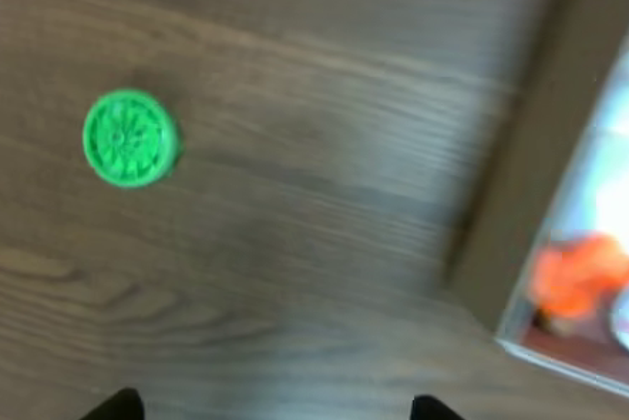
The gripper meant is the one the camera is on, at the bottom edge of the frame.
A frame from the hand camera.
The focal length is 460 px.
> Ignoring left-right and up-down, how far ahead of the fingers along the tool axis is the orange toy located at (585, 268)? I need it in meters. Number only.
0.109
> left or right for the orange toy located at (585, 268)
right
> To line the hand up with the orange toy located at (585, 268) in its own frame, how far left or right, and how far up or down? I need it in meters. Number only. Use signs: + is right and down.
0.137, 0.026
